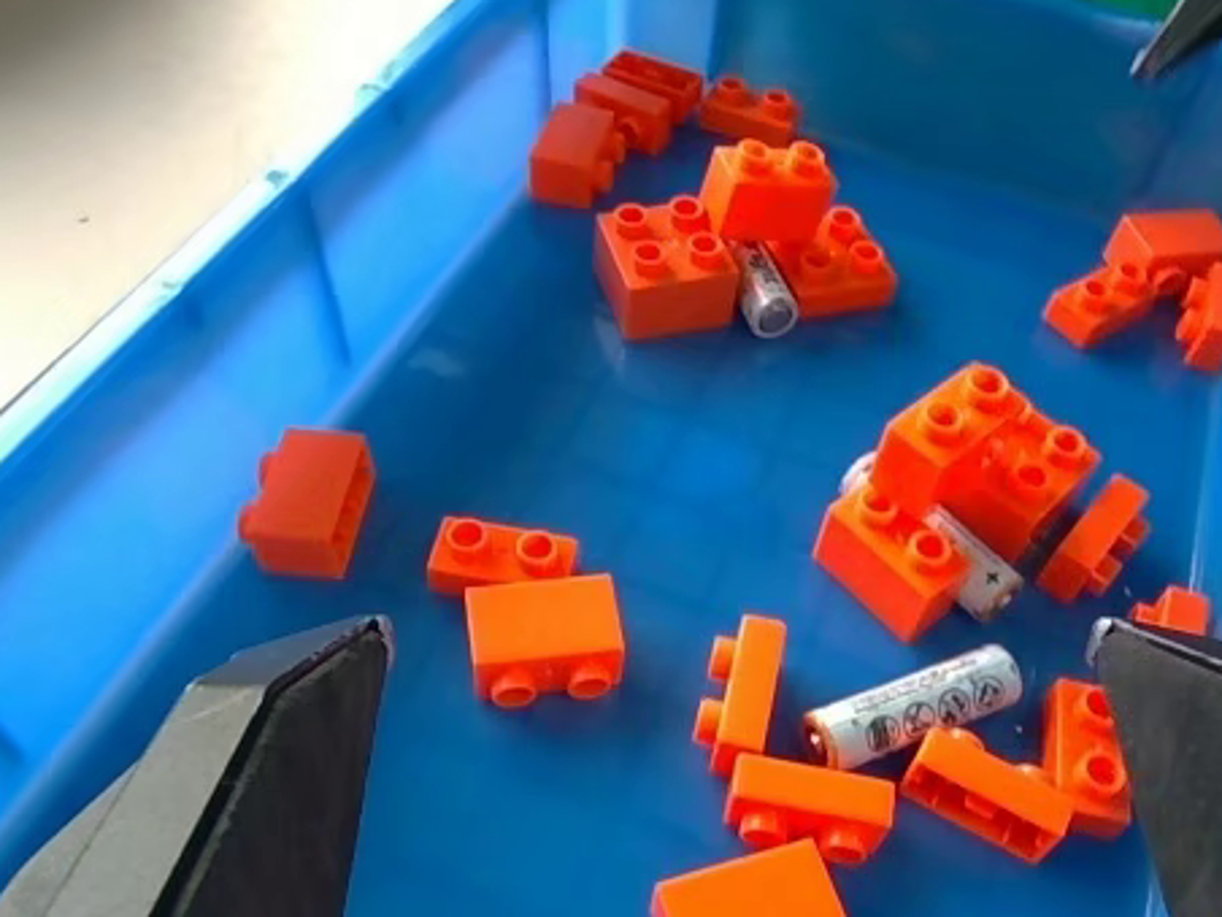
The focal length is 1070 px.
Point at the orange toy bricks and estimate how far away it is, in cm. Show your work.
Location: (539, 634)
Endpoints: (472, 650), (622, 631)
Size in pixels = √((622 - 472)² + (650 - 631)²) = 151 px
Actual size ≈ 2.9 cm
Distance = focal length · actual size / size in pixels = 1070 · 2.9 / 151 = 20.5 cm
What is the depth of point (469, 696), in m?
0.215
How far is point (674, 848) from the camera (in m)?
0.201
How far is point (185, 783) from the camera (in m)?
0.068
